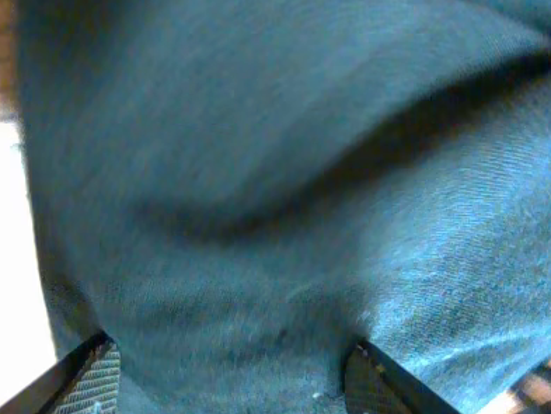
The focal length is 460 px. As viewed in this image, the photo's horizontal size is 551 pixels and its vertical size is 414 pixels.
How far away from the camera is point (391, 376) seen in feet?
0.25

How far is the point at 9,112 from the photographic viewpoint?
0.09m

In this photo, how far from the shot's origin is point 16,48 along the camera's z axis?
8.6 cm

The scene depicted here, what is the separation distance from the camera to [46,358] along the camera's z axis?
14.8 centimetres

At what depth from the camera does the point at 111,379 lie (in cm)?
9.2

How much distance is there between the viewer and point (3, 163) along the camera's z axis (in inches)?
3.95

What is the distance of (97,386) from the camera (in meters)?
0.08

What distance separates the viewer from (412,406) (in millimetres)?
67
